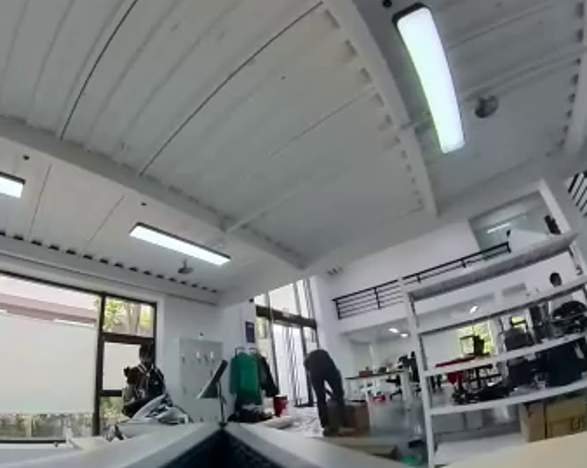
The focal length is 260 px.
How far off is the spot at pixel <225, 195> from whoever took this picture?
8.3 feet.
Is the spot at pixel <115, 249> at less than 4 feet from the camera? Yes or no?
No.
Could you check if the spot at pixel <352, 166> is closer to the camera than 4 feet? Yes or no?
No.
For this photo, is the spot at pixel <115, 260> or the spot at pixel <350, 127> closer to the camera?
The spot at pixel <350, 127>.
